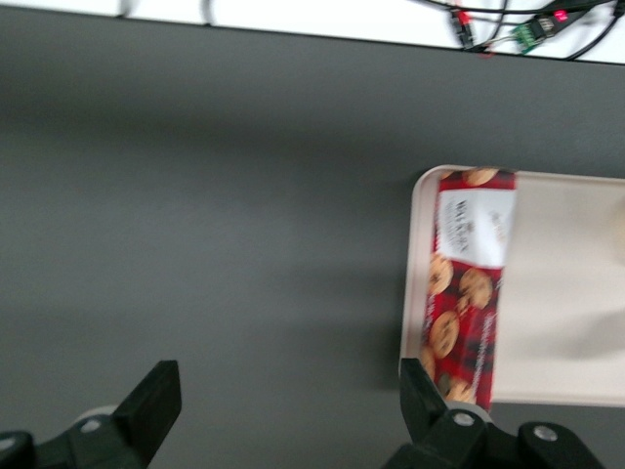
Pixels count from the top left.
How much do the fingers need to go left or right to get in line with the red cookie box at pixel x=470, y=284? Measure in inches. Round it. Roughly 7 in to the right.
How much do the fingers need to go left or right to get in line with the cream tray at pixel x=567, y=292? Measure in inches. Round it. Roughly 12 in to the right.
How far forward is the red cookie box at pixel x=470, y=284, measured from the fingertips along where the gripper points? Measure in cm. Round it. 21 cm.
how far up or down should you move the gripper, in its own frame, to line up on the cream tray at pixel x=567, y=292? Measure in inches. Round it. Shift 2 in down.
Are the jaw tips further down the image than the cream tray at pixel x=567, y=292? Yes.
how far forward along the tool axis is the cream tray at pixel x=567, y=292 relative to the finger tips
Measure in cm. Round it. Looks like 28 cm.
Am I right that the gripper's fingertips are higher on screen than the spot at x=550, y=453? Yes.
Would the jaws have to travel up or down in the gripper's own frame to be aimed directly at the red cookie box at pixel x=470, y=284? It's down.
